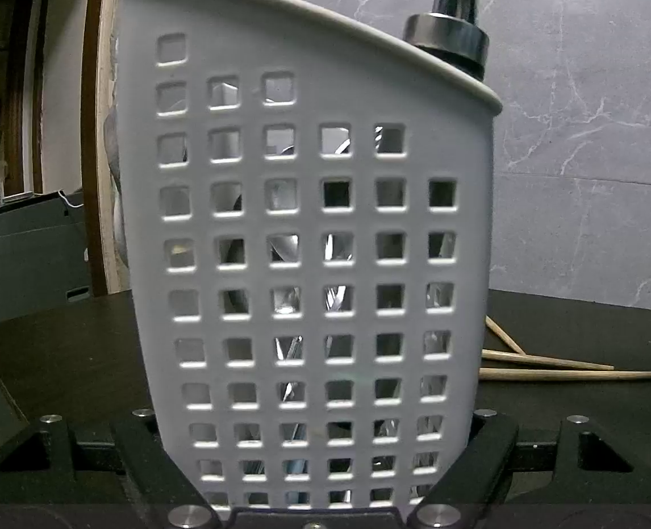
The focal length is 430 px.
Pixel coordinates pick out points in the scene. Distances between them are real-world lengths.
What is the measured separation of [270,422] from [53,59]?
1.783 metres

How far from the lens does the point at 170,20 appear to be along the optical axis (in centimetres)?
7.1

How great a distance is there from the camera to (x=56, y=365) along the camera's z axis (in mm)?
291

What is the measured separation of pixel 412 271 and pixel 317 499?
0.195 ft

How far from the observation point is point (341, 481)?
9.3 centimetres

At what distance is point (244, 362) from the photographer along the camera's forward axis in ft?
0.285

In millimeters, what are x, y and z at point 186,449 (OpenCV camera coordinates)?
(-32, 43, 89)

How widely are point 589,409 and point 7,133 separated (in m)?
2.014

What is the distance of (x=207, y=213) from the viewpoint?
3.16 inches

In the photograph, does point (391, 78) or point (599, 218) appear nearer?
point (391, 78)

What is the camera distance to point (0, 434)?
2.648 feet

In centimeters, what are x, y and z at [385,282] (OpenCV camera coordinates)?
(1.2, 0.4, 8.5)

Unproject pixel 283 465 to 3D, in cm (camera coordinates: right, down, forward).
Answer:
(-1.0, 4.7, 9.3)

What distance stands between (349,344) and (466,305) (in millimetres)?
26

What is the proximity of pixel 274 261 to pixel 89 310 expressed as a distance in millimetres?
473

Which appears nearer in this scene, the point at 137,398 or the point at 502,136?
the point at 137,398

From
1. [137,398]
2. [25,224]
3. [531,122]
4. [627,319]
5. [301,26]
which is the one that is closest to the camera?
[301,26]

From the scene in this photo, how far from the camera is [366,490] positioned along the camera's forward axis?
0.094 meters

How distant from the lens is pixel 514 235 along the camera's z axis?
1.594 ft

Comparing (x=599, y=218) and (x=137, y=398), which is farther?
(x=599, y=218)

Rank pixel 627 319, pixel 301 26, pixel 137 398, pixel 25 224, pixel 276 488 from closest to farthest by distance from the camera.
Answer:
1. pixel 301 26
2. pixel 276 488
3. pixel 137 398
4. pixel 627 319
5. pixel 25 224

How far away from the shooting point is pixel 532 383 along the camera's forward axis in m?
0.256

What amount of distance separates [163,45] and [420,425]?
99 millimetres
